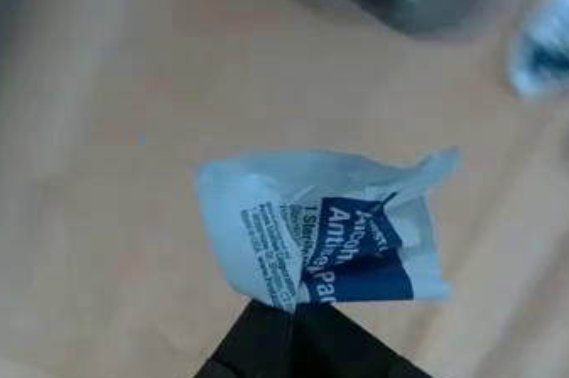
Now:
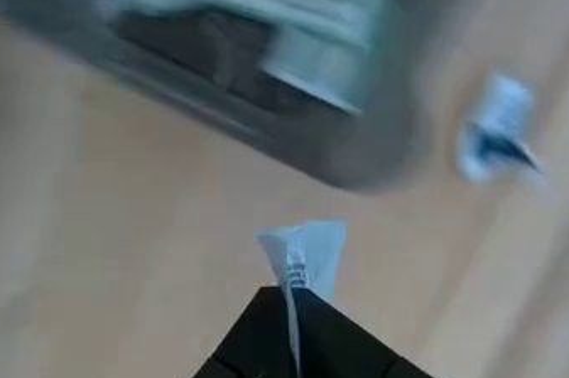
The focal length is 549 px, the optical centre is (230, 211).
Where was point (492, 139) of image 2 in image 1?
[546, 52]
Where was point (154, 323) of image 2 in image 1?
[185, 214]
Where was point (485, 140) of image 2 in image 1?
[538, 54]
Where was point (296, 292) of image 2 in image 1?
on the gripper
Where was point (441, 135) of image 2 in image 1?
[494, 41]
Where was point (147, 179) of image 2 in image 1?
[191, 59]
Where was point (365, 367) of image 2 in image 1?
on the gripper
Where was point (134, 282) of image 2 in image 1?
[168, 168]
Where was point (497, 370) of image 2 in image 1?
[528, 302]
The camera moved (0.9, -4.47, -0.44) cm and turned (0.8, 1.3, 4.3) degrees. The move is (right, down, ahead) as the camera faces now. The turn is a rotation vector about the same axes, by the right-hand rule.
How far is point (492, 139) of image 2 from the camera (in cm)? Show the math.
Same point in image 1: (546, 52)
Lens distortion: small
Without the rotation = (546, 52) rotated by (-0.8, -1.3, -4.3) degrees = (516, 40)
Shift in y = 40 - 139 = -99 px
Pixels from centre = 40 - 211 = -171 px
Depth = (focal length · move down - pixels from centre · move ahead) / shift = (549 · (-4.47) - (-171) · (-0.44)) / (-99) = (-2454.03 - 75.24) / (-99) = -2529.27 / (-99) = 25.5 cm
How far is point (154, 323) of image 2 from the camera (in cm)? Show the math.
Same point in image 1: (185, 214)
Lens distortion: small
Without the rotation = (185, 214) rotated by (-0.8, -1.3, -4.3) degrees = (173, 226)
Shift in y = 226 - 323 = -97 px
Pixels from centre = 226 - 211 = 15 px
Depth = (focal length · move down - pixels from centre · move ahead) / shift = (549 · (-4.47) - 15 · (-0.44)) / (-97) = (-2454.03 - (-6.6)) / (-97) = -2447.43 / (-97) = 25.2 cm
